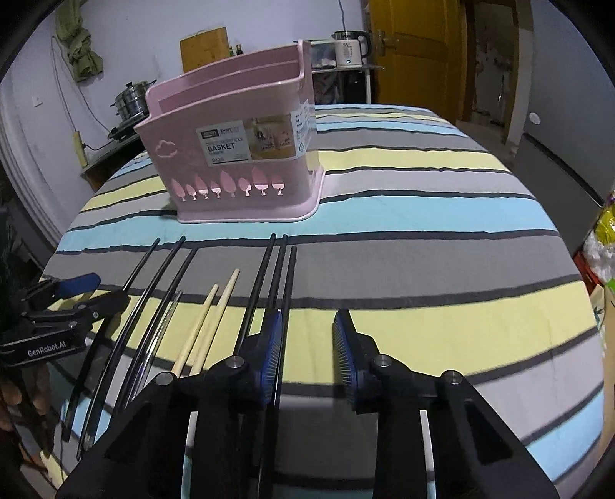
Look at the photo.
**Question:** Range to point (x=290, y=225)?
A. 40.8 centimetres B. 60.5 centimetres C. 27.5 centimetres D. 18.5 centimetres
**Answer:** D

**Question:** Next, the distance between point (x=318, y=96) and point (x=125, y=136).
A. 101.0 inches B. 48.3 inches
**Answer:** B

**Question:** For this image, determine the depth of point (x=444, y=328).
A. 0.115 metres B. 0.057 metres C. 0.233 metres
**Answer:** A

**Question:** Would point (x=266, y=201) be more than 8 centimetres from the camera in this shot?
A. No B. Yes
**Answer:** B

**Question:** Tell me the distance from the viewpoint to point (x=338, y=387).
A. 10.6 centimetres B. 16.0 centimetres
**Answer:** A

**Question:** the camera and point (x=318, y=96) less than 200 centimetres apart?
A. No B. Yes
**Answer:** B

